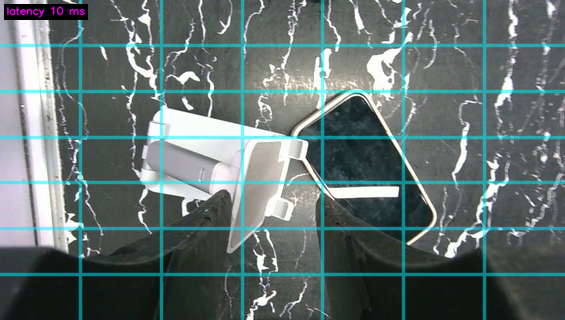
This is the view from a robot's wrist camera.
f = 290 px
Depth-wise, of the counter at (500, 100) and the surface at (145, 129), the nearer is the surface at (145, 129).
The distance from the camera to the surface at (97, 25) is 8.2 in.
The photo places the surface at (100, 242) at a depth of 9.3 in.
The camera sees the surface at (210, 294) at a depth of 3.9 in.
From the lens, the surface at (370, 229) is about 3.7 in away.
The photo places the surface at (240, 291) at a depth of 10.4 in.
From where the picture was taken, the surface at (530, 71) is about 10.5 in away.
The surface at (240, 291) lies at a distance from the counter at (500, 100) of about 11.8 in.
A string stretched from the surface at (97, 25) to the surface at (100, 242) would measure 6.7 in.
